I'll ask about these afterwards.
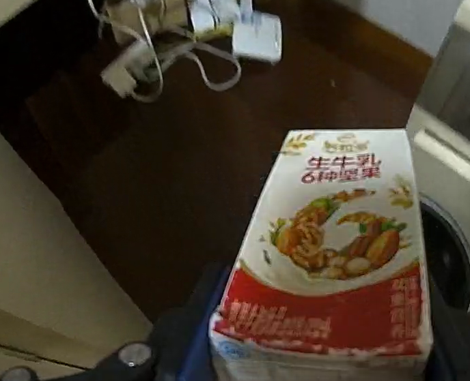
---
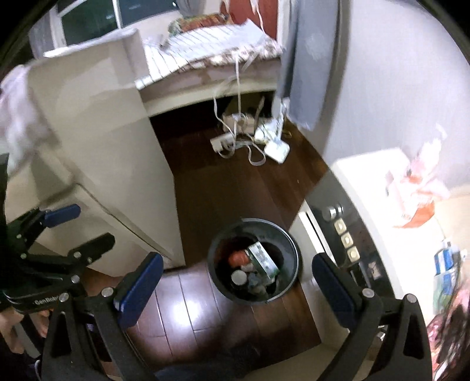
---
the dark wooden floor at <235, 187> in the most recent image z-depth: 87 cm
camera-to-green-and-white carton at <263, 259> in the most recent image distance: 58 cm
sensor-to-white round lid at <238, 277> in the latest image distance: 57 cm
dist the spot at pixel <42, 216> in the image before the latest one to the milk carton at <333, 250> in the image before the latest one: 53 cm
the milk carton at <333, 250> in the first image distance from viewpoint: 11 cm
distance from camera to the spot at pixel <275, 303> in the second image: 59 cm
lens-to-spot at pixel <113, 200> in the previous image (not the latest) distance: 82 cm
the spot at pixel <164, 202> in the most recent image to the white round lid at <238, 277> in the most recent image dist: 39 cm
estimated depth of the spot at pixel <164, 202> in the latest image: 65 cm
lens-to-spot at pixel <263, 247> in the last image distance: 64 cm
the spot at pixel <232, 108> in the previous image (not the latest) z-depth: 89 cm
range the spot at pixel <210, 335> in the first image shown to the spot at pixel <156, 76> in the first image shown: 93 cm
